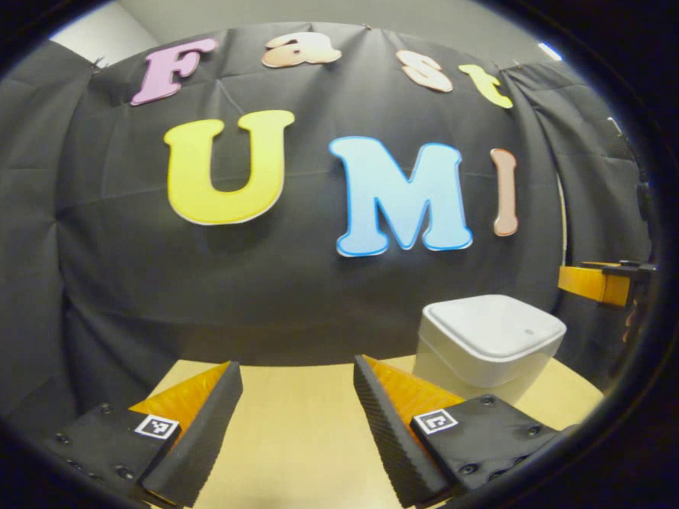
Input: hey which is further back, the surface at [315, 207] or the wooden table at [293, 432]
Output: The surface at [315, 207].
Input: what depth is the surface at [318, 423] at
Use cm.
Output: 41.2 centimetres.
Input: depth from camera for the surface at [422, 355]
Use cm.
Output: 39.1 centimetres.
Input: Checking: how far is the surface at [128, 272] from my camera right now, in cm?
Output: 49.4 centimetres.
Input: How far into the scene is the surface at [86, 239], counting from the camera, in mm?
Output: 438 millimetres.
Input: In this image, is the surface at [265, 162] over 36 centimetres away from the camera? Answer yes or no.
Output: Yes.
